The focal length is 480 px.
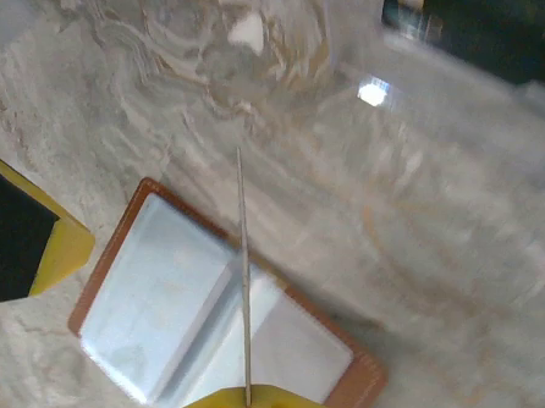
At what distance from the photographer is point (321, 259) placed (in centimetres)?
21.7

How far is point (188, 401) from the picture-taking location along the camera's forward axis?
22.6cm

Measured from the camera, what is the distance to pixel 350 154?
21.6cm

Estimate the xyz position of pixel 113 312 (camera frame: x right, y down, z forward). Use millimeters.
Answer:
(-86, 58, 249)

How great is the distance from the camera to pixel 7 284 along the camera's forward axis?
180mm

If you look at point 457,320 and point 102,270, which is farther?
point 102,270

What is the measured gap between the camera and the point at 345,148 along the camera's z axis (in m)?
0.217

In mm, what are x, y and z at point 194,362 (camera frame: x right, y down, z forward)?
(-38, 77, 228)

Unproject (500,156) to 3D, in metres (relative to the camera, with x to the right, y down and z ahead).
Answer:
(0.088, -0.018, 0.191)

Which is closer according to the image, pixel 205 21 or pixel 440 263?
pixel 440 263

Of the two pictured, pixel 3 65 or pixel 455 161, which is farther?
pixel 3 65

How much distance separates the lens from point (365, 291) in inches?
8.20

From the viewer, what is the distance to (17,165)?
0.307 m

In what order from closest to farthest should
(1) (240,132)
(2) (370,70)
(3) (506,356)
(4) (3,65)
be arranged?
(3) (506,356) → (2) (370,70) → (1) (240,132) → (4) (3,65)

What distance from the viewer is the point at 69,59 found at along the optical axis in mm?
292

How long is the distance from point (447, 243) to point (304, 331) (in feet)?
0.225

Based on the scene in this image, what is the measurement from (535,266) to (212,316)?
0.448 ft

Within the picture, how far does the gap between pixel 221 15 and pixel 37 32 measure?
140 millimetres

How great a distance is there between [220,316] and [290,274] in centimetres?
3.8

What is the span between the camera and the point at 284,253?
8.86 inches

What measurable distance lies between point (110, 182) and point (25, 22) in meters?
0.127

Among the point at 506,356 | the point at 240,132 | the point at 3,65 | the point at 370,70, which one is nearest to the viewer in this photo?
the point at 506,356

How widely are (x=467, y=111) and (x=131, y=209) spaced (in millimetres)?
170
